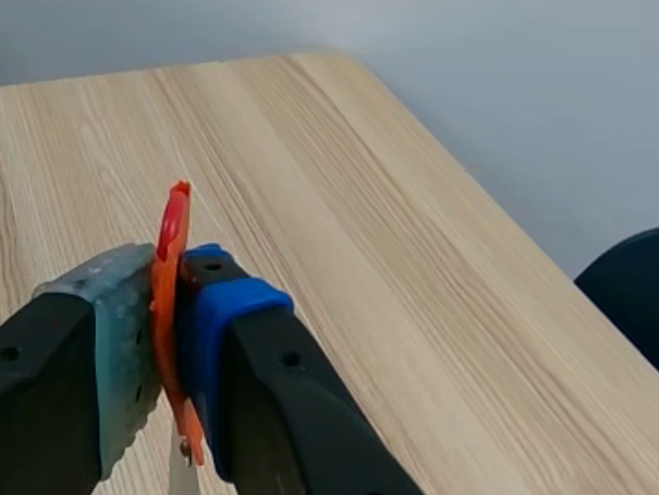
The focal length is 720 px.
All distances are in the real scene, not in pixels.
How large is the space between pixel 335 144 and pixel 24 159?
272 mm

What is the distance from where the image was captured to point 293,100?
27.73 inches

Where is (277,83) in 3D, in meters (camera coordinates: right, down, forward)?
(-0.053, -0.163, 0.719)

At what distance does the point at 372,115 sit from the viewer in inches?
27.86

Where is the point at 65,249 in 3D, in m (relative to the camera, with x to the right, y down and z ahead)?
(-0.193, 0.001, 0.508)

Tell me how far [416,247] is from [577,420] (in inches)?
6.79

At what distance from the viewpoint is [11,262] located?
0.489 m

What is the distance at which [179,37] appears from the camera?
79.8 centimetres

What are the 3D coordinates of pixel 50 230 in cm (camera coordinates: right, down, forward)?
(-20.9, -1.3, 51.9)

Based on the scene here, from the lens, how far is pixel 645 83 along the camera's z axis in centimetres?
76.8

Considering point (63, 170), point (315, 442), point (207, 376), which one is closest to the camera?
point (315, 442)

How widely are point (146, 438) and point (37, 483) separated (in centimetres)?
34.5

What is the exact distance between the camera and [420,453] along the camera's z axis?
44.3 centimetres

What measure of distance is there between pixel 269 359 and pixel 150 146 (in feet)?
1.814

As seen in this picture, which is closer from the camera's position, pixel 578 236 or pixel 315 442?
pixel 315 442

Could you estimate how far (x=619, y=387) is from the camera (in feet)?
1.678

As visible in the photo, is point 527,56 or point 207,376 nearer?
point 207,376

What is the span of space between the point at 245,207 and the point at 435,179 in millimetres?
176

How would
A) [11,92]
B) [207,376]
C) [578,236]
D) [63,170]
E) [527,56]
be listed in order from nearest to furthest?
[207,376] → [63,170] → [11,92] → [527,56] → [578,236]

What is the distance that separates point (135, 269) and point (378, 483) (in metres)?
0.060

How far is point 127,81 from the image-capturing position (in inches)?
26.69

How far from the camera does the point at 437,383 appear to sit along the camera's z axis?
1.589 ft

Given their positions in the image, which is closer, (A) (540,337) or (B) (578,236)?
(A) (540,337)
